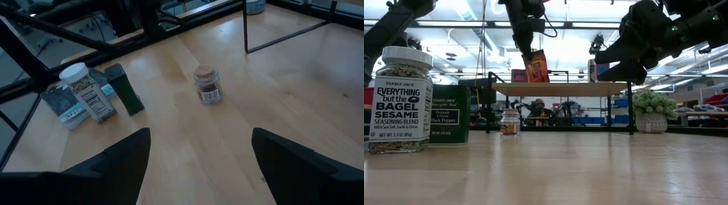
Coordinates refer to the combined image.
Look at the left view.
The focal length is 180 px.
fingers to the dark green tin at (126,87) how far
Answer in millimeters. 232
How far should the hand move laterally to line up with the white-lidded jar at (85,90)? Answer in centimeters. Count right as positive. -17.8
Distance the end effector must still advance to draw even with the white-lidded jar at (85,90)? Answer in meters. 0.204
